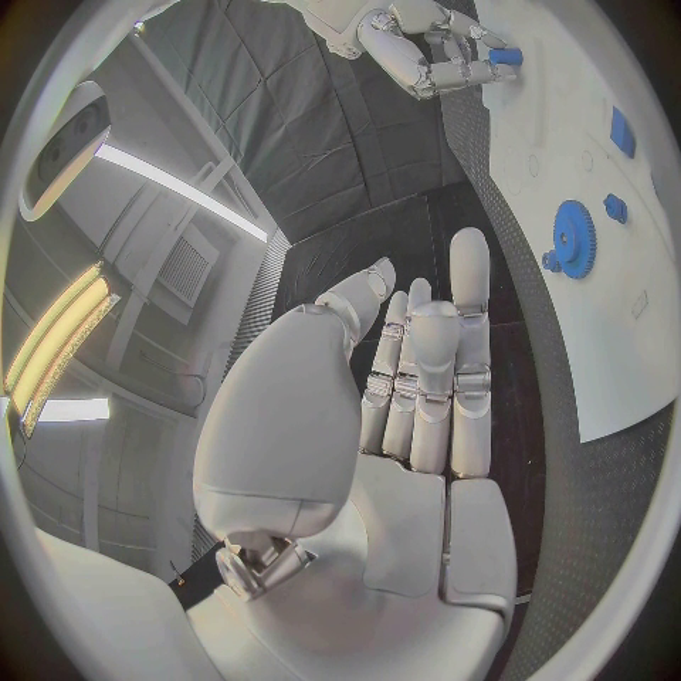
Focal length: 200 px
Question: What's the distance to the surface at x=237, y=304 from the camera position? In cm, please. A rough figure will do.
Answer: Around 169 centimetres.

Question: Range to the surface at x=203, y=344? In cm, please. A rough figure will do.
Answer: I'd say 145 centimetres.

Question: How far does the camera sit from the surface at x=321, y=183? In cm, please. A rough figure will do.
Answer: Maybe 105 centimetres.

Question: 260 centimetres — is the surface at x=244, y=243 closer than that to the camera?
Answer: Yes.

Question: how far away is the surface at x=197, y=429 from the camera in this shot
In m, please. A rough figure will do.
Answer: It's 1.26 metres away.

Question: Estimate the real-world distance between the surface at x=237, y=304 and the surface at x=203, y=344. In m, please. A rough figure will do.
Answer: My estimate is 0.45 metres.

